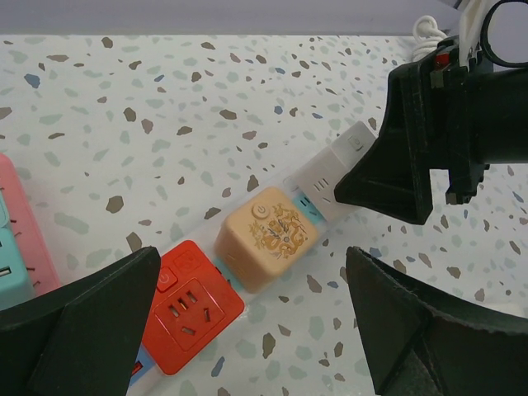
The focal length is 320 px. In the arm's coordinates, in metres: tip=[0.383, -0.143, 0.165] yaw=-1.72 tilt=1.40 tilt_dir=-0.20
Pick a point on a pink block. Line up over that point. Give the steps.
Pink block: pixel (25, 227)
Going straight down, the gripper lands at: (227, 292)
Offset right in the image ≈ -0.147 m
Offset up in the image ≈ 0.053 m
Image right, in the arm's axes = (cos(yaw), sin(yaw)) = (cos(-1.72), sin(-1.72)) = (-0.149, -0.989)
Image up, in the arm's axes = (-sin(yaw), cos(yaw)) = (0.989, -0.149)
Move = offset right × image right + offset up × image up = -0.147 × (-0.149, -0.989) + 0.053 × (0.989, -0.149) = (0.074, 0.137) m
Goal = tip + move = (0.383, -0.143) + (0.074, 0.137) = (0.457, -0.006) m
Length of the move = √(0.074² + 0.137²) = 0.156 m
Already lined up (within 0.02 m)? 0.156 ≥ 0.02, so no
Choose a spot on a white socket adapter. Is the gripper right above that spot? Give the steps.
White socket adapter: pixel (318, 177)
Going straight down, the gripper lands at: (227, 292)
Offset right in the image ≈ 0.072 m
Offset up in the image ≈ 0.105 m
Image right, in the arm's axes = (cos(yaw), sin(yaw)) = (cos(-1.72), sin(-1.72)) = (-0.149, -0.989)
Image up, in the arm's axes = (-sin(yaw), cos(yaw)) = (0.989, -0.149)
Move = offset right × image right + offset up × image up = 0.072 × (-0.149, -0.989) + 0.105 × (0.989, -0.149) = (0.093, -0.087) m
Goal = tip + move = (0.383, -0.143) + (0.093, -0.087) = (0.476, -0.230) m
Length of the move = √(0.093² + (-0.087)²) = 0.127 m
Lined up (within 0.02 m)? 0.127 ≥ 0.02, so no
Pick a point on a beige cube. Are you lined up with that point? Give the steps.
Beige cube: pixel (266, 234)
Going straight down, the gripper lands at: (227, 292)
Offset right in the image ≈ 0.026 m
Offset up in the image ≈ 0.043 m
Image right, in the arm's axes = (cos(yaw), sin(yaw)) = (cos(-1.72), sin(-1.72)) = (-0.149, -0.989)
Image up, in the arm's axes = (-sin(yaw), cos(yaw)) = (0.989, -0.149)
Move = offset right × image right + offset up × image up = 0.026 × (-0.149, -0.989) + 0.043 × (0.989, -0.149) = (0.039, -0.032) m
Goal = tip + move = (0.383, -0.143) + (0.039, -0.032) = (0.422, -0.175) m
Length of the move = √(0.039² + (-0.032)²) = 0.050 m
Lined up (within 0.02 m)? 0.050 ≥ 0.02, so no
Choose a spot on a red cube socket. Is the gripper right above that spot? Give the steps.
Red cube socket: pixel (195, 303)
Going straight down, the gripper lands at: (227, 292)
Offset right in the image ≈ -0.019 m
Offset up in the image ≈ -0.008 m
Image right, in the arm's axes = (cos(yaw), sin(yaw)) = (cos(-1.72), sin(-1.72)) = (-0.149, -0.989)
Image up, in the arm's axes = (-sin(yaw), cos(yaw)) = (0.989, -0.149)
Move = offset right × image right + offset up × image up = -0.019 × (-0.149, -0.989) + (-0.008) × (0.989, -0.149) = (-0.005, 0.020) m
Goal = tip + move = (0.383, -0.143) + (-0.005, 0.020) = (0.378, -0.123) m
Length of the move = √((-0.005)² + 0.020²) = 0.021 m
Lined up (within 0.02 m)? 0.021 ≥ 0.02, so no
